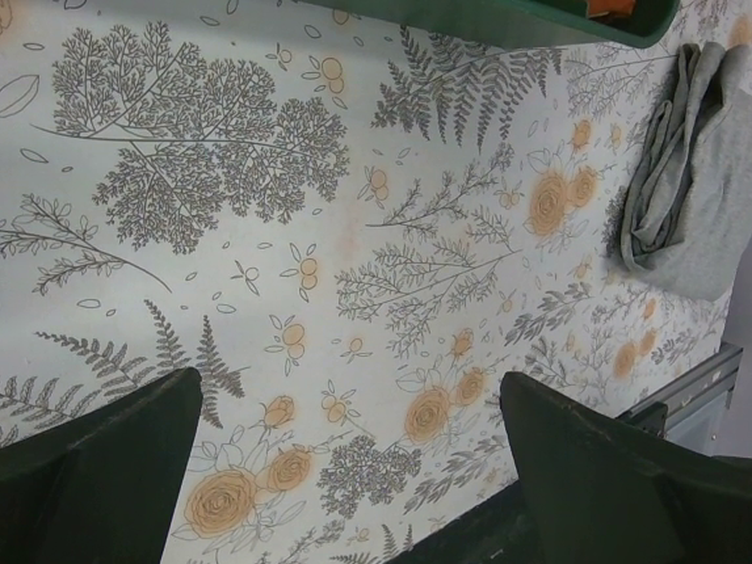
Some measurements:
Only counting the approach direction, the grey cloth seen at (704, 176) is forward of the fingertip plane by 27.4 cm.
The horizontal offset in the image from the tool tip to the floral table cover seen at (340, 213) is 0.7 cm left.
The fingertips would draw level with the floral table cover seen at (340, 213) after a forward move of 13.3 cm.
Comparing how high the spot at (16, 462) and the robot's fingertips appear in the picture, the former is lower.
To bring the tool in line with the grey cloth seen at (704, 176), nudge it right.
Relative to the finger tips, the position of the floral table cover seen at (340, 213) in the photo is higher.
